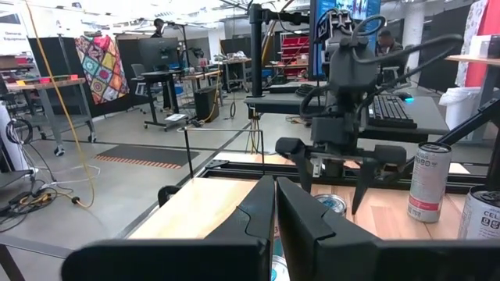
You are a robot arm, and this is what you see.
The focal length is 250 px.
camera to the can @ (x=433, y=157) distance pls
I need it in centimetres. 46.1
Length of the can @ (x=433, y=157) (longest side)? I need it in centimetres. 15.9
